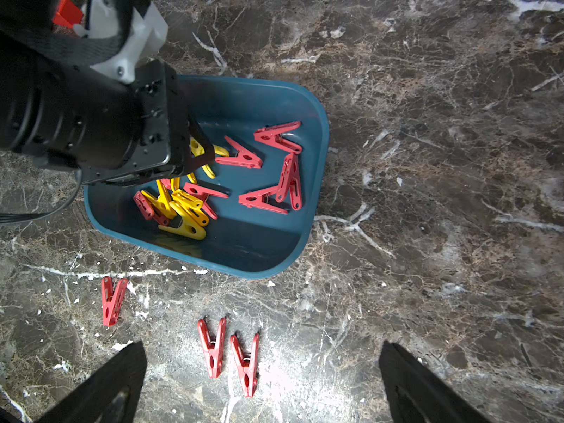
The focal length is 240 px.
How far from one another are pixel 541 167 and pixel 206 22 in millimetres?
404

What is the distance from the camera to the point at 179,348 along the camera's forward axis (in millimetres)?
262

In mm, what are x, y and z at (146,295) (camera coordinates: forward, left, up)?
(278, 168, -98)

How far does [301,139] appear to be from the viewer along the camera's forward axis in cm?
26.6

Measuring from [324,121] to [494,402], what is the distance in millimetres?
262

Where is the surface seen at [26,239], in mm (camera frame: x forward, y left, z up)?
(325, 389, -39)

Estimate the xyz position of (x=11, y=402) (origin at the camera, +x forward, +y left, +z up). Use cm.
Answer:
(28.8, 37.5, -24.6)

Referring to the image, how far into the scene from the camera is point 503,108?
246 millimetres

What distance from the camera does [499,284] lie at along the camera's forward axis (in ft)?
0.74

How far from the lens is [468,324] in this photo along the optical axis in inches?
8.80

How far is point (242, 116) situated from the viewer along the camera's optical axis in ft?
0.89

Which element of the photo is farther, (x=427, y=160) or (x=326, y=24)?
(x=326, y=24)

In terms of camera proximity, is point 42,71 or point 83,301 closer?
point 42,71

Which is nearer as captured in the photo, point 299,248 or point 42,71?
point 42,71

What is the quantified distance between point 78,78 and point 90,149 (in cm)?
3.5

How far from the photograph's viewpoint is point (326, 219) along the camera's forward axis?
257mm

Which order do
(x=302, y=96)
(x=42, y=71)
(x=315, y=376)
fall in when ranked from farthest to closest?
(x=315, y=376)
(x=302, y=96)
(x=42, y=71)

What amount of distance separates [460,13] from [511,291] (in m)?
0.26

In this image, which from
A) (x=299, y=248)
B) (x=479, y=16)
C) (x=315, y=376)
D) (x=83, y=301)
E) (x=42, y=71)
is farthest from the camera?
(x=83, y=301)

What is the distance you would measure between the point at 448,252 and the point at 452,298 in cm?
3.8

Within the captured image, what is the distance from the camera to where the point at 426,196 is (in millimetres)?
245

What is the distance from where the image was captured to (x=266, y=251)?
25.7cm

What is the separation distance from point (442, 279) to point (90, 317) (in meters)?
0.41
